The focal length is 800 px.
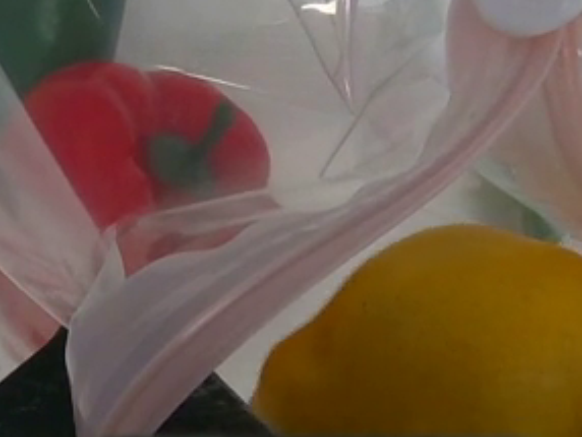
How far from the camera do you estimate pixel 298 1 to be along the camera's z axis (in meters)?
0.31

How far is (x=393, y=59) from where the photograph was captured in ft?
1.08

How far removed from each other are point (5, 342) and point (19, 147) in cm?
8.3

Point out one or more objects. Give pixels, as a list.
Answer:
- zipper (318,238)

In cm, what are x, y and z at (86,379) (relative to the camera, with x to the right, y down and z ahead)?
(-2.4, 1.9, 9.2)

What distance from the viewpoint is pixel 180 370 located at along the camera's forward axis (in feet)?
0.32

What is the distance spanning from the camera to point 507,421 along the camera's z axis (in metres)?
0.12

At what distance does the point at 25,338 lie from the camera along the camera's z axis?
31.2 centimetres

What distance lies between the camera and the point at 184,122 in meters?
0.30

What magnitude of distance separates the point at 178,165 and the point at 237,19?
0.06 meters

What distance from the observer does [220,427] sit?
7.9 centimetres

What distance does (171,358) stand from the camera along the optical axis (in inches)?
3.92

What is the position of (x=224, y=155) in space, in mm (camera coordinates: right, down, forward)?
(-27, -25, 312)
